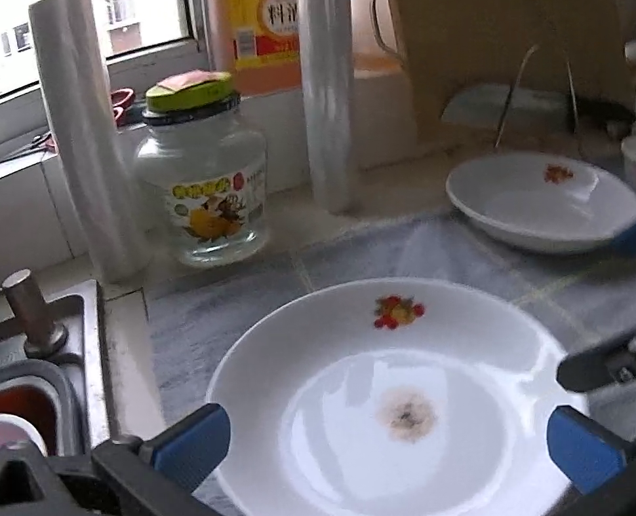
> How far from the camera would you say the cutting board at [500, 24] is, in inches? Digits only.
18.5
> distance from the surface at [430, 131] to the white plate at [395, 410], in inches? Digits only.
11.9
> What's the camera depth reading for the surface at [593, 270], in inches? Digits only.
13.8
> Along the viewing direction, how far away is the surface at [221, 100], in inches? Digits only.
14.6
